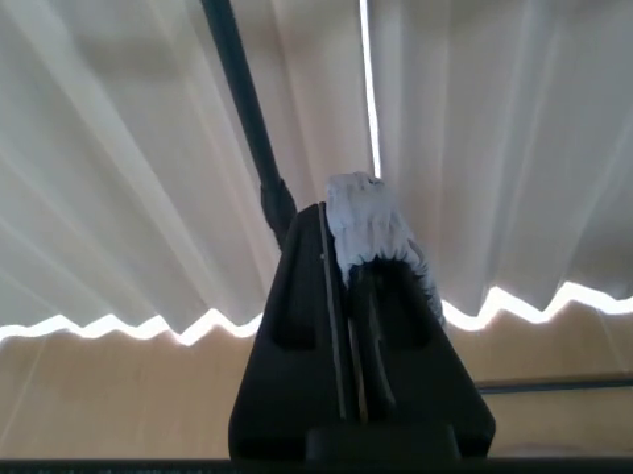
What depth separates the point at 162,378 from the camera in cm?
120.2

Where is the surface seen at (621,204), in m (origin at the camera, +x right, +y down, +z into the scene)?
(0.593, -0.063, 0.847)

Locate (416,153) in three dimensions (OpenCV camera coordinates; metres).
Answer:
(0.170, -0.145, 0.744)

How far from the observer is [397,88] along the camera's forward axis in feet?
2.041

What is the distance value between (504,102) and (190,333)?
1.037 m

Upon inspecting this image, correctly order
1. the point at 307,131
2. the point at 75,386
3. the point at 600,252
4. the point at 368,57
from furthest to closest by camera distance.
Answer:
the point at 75,386, the point at 600,252, the point at 307,131, the point at 368,57

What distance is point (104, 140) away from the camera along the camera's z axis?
0.754m

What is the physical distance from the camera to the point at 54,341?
4.384 feet

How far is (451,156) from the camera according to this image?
757mm

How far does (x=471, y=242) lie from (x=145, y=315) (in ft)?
3.056

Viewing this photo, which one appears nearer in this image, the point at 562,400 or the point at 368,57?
the point at 368,57

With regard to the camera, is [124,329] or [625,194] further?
[124,329]

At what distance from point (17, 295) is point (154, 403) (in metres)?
0.506

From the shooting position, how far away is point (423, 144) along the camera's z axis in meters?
0.734

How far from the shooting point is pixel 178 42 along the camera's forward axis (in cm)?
57.4

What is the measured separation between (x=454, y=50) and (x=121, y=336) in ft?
3.972

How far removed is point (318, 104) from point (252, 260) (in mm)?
467

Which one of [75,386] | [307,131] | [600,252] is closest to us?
[307,131]

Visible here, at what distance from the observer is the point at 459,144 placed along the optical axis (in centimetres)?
73.2

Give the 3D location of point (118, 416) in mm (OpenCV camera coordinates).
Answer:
(-549, 497, 1154)

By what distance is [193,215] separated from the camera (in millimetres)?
888

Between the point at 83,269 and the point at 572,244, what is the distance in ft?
3.735

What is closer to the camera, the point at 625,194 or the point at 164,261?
the point at 625,194
